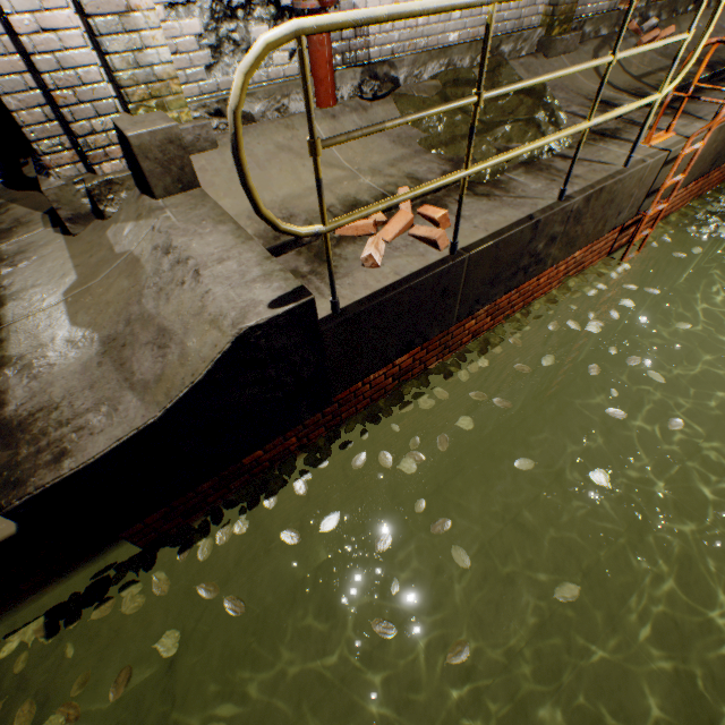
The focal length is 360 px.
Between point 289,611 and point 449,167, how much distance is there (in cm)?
576

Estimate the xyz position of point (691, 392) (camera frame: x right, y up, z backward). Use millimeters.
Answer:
(6947, -634, -7652)

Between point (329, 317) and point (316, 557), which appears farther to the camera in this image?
point (316, 557)

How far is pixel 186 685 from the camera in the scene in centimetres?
435

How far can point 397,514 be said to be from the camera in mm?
5535

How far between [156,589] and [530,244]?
3.76 metres

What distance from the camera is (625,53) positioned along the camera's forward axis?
7.83ft

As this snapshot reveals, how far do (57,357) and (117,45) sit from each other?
2.12m

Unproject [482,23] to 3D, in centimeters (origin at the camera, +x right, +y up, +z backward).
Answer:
(135, 384, -410)

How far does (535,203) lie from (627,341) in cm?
663

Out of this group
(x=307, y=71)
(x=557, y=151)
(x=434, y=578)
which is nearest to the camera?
(x=307, y=71)

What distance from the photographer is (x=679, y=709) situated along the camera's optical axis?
4.82 meters

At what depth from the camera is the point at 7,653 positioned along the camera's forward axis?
2174 mm

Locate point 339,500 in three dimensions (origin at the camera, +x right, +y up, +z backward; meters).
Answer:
(-0.27, -1.58, -4.15)

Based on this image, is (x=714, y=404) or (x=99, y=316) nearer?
(x=99, y=316)

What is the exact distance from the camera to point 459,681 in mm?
4879

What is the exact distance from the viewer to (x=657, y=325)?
27.2ft

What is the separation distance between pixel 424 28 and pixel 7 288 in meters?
4.51

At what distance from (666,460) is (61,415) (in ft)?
29.1

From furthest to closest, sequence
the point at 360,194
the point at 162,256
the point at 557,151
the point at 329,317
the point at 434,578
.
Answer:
1. the point at 434,578
2. the point at 557,151
3. the point at 360,194
4. the point at 162,256
5. the point at 329,317

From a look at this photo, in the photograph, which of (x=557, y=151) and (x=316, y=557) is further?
(x=316, y=557)

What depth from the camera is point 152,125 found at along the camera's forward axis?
253 centimetres

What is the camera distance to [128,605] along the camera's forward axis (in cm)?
231
